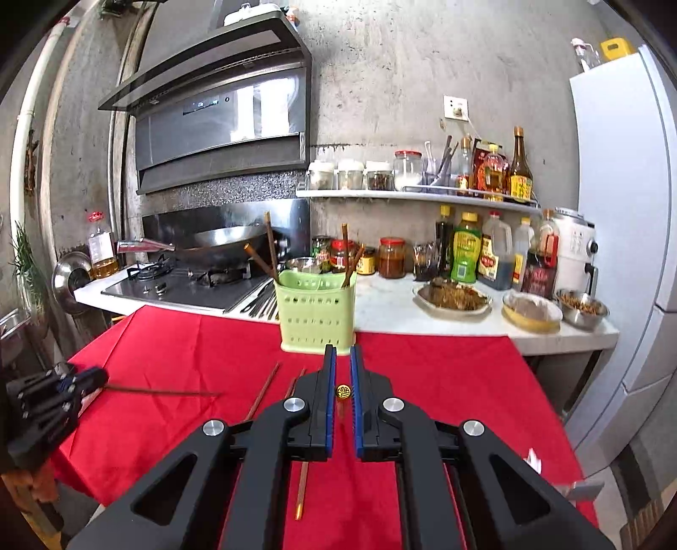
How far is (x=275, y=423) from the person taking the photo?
6.9 cm

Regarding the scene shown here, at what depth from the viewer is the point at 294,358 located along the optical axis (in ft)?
1.510

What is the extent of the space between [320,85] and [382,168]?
42.0cm

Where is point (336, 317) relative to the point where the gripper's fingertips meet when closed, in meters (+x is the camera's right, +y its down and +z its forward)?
(-0.011, 0.013, 0.321)

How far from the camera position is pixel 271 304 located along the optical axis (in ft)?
2.226

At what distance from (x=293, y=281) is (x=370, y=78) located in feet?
2.549

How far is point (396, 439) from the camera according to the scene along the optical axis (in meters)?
0.067

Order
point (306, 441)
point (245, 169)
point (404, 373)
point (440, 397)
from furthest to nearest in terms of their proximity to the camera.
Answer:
point (245, 169)
point (404, 373)
point (440, 397)
point (306, 441)

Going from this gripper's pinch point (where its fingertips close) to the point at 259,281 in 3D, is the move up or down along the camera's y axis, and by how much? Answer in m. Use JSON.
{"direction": "up", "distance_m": 0.061}

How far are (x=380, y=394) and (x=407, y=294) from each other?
0.686m

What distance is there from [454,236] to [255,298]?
67.3 centimetres

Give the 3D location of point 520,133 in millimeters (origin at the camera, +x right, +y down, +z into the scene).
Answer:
(583, -507, 586)

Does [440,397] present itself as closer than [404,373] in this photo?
Yes

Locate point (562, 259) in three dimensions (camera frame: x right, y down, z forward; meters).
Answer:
(0.688, -0.091, 0.593)

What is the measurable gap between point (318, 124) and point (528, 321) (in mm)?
894

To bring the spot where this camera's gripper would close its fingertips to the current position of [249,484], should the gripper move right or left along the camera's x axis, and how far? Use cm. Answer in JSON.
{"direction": "left", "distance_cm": 2.2}

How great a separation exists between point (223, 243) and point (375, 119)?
28.66 inches

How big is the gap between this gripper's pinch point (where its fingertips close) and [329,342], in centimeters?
35.0

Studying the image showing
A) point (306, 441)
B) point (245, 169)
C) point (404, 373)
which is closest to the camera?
point (306, 441)

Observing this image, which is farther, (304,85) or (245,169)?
(245,169)

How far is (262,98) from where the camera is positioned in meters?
0.716

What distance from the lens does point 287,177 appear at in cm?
87.9

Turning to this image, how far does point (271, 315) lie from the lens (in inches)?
24.54

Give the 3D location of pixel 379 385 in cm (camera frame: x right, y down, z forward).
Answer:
(1.4, 3.7, 9.4)

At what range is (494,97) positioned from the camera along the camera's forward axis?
0.629 meters

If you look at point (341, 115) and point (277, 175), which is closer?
point (341, 115)

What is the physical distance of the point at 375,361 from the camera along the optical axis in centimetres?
45.5
